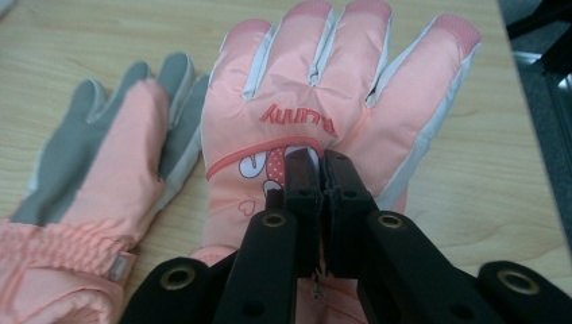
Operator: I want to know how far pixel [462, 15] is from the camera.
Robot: ~30.6 cm
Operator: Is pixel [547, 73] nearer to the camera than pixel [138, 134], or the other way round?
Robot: Pixel [138, 134]
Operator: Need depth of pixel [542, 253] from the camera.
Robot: ~18.9 cm
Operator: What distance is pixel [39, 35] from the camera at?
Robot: ~29.1 cm
